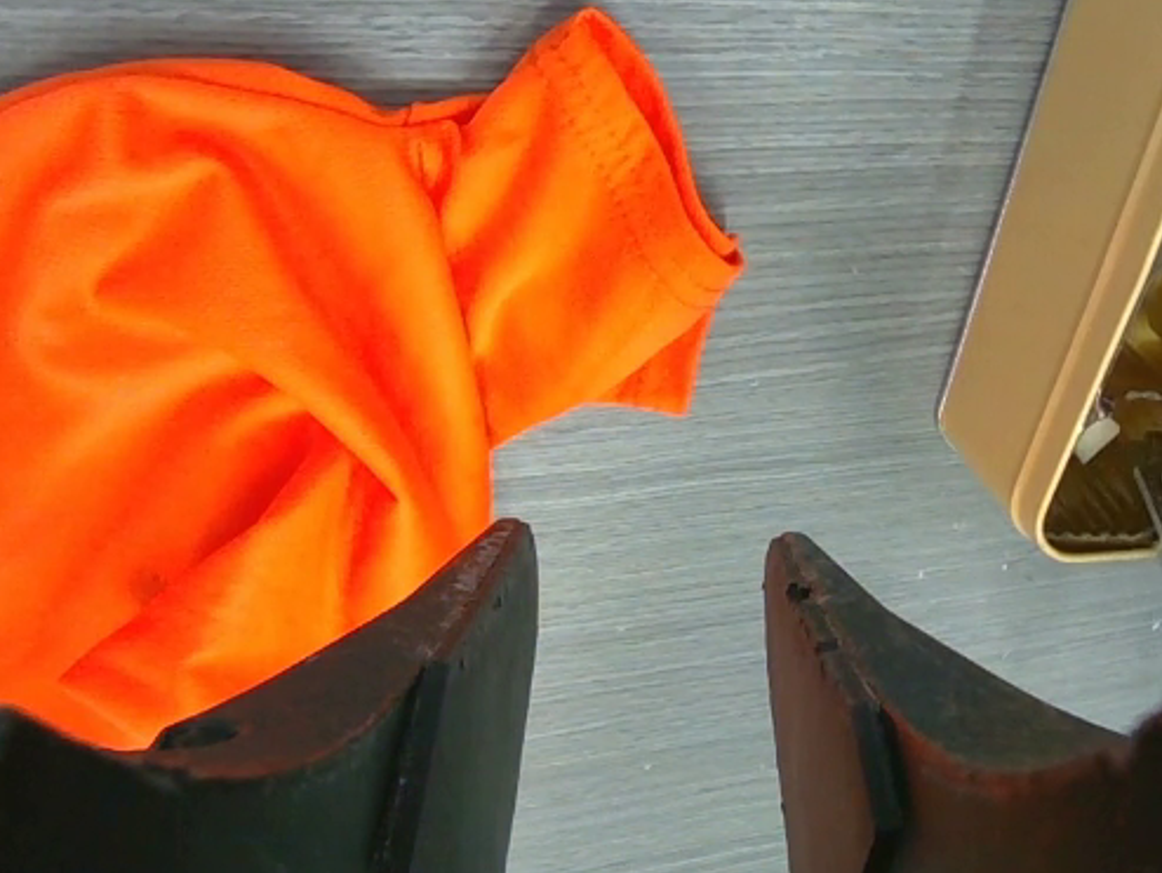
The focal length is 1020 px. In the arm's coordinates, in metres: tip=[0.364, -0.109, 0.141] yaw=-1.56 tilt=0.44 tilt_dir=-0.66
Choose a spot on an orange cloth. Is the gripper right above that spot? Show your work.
Orange cloth: at (139, 347)
Where the gripper would land: (524, 270)
Gap right in the picture ~ -0.086 m
Gap up in the picture ~ -0.009 m
Picture right, in the arm's axes = (cos(yaw), sin(yaw)) = (cos(-1.56), sin(-1.56)) = (0.011, -1.000)
Picture up, in the arm's axes = (-sin(yaw), cos(yaw)) = (1.000, 0.011)
Move = gap right * picture right + gap up * picture up = -0.086 * (0.011, -1.000) + (-0.009) * (1.000, 0.011) = (-0.010, 0.086) m
Target = tip + move = (0.364, -0.109) + (-0.010, 0.086) = (0.354, -0.023) m
Length of the move = sqrt((-0.010)**2 + 0.086**2) = 0.087 m
Lined up (within 0.02 m)? 0.087 >= 0.02, so no
